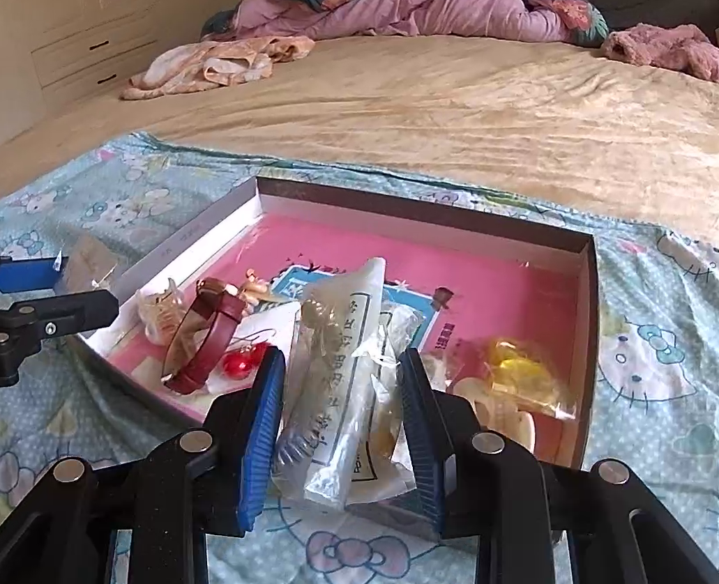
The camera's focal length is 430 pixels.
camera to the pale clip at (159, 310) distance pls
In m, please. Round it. 0.27 meters
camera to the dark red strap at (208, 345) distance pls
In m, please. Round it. 0.23 meters
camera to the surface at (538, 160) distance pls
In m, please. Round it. 0.46 meters
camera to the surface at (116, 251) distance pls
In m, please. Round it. 0.36 meters
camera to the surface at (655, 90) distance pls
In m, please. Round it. 0.72 meters
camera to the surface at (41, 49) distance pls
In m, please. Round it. 1.43 meters
